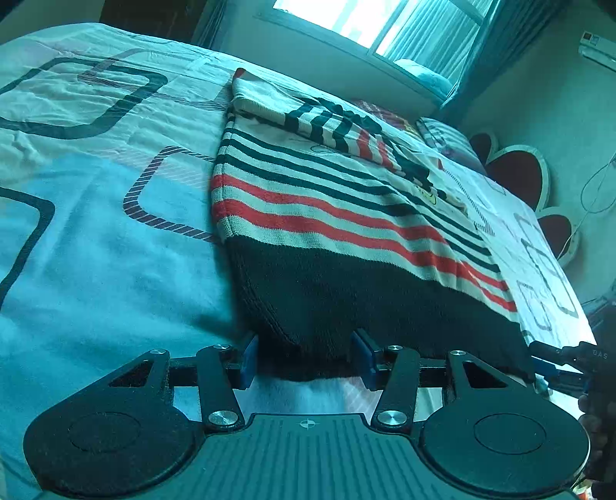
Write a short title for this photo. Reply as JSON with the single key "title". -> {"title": "Gripper Holding a Striped Knit Garment on a Bed"}
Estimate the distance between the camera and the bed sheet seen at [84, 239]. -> around 5.2 inches
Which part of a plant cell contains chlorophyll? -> Chlorophyll is found in the chloroplasts.
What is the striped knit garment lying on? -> It is lying on a bed covered with a patterned sheet.
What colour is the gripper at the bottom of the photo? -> The gripper is black.
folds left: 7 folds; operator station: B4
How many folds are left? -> There are 7 folds left.
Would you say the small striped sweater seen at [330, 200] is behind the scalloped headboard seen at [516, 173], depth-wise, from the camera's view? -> no
